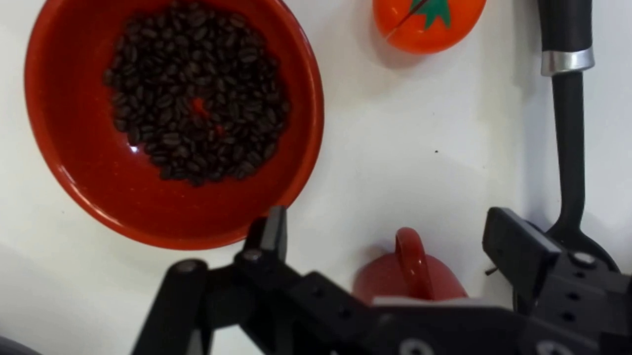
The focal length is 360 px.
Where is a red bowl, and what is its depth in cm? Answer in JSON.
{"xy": [174, 216], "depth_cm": 23.2}
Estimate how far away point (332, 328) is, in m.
0.08
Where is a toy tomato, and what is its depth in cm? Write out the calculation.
Position in the image: (424, 26)
Opposite edges: (377, 27), (473, 27)
Span in the image = 473 - 377 = 96 px
Real span ≈ 4.9 cm
Distance = focal length · real span / span in the image = 360 · 4.9 / 96 = 18.4 cm
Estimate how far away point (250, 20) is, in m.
0.21
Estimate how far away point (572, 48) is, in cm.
19.7
